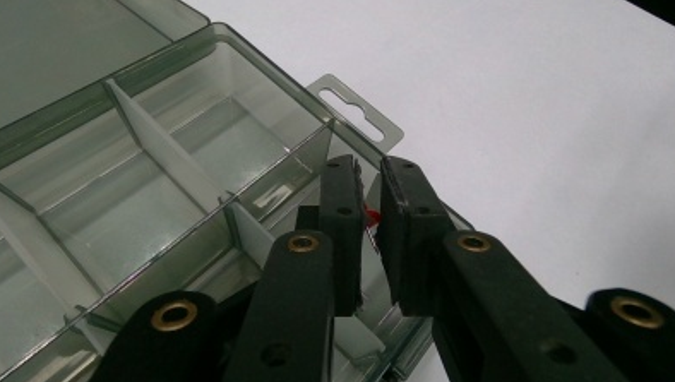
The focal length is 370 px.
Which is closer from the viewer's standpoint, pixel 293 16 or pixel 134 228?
pixel 134 228

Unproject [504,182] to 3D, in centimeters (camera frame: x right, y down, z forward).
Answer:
(8.4, -0.4, 18.4)

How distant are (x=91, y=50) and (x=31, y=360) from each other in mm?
147

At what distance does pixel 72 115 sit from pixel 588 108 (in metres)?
0.260

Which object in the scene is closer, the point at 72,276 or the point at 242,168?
the point at 72,276

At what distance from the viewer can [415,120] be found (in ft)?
0.640

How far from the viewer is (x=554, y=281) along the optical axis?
0.533 ft

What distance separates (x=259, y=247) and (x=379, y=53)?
0.467 ft

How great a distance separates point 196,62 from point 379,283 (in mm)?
119

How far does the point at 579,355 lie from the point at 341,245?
4.6 cm

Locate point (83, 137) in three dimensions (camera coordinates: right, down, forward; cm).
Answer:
(-10.4, -2.2, 15.4)

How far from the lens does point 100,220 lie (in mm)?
147

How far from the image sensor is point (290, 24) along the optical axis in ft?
0.709

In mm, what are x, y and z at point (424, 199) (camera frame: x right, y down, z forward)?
(20, 2, 84)

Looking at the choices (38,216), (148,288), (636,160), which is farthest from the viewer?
(636,160)

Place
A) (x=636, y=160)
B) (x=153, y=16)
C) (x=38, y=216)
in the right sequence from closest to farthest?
(x=38, y=216)
(x=153, y=16)
(x=636, y=160)

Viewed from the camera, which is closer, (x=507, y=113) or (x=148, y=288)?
(x=148, y=288)

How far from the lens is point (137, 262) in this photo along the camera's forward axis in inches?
5.60

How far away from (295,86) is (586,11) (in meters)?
0.255

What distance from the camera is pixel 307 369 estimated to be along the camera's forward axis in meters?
0.048

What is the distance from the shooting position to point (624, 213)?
0.610 ft

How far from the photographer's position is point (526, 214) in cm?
17.7

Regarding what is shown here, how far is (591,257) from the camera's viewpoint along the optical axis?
17.1cm
